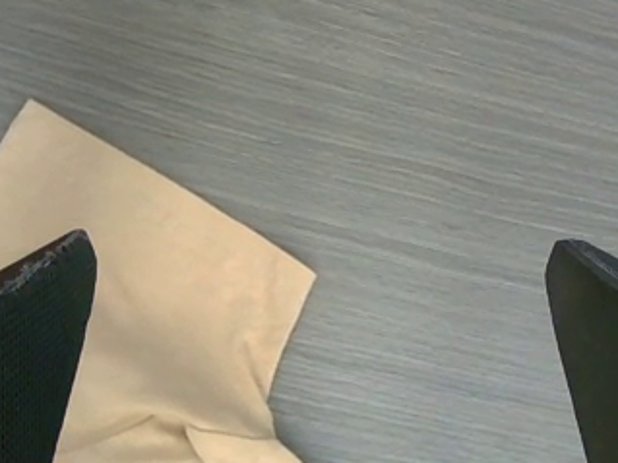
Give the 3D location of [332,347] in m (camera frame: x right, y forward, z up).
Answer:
(0.013, 0.406, -0.060)

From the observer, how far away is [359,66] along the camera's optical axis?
1.410 feet

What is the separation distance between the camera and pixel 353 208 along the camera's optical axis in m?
0.418

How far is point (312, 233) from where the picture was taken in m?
0.414

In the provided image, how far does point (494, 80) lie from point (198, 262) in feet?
0.654

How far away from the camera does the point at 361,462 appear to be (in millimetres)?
400

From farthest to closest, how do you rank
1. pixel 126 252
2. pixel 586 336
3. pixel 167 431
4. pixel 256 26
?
pixel 256 26, pixel 126 252, pixel 167 431, pixel 586 336

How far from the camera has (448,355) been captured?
0.412 metres

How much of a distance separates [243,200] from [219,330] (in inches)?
2.73

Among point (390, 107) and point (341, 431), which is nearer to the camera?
point (341, 431)

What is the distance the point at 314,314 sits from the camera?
16.06 inches

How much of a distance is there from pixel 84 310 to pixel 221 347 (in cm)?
25.0

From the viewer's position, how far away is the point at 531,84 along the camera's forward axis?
43.9 centimetres

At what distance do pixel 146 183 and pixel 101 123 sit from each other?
41 mm

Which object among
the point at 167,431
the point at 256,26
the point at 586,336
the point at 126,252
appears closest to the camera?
the point at 586,336

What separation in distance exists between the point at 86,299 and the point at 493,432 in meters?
0.308

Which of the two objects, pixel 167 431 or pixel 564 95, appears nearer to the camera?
pixel 167 431

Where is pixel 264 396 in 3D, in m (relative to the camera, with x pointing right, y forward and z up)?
(-0.022, 0.395, -0.082)

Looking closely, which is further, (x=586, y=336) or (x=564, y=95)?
(x=564, y=95)

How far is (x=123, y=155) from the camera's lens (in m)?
0.408

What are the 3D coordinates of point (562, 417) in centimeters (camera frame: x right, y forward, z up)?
(13.7, 41.4, -10.0)

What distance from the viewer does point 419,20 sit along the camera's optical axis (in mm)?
438

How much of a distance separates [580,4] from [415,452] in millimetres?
281
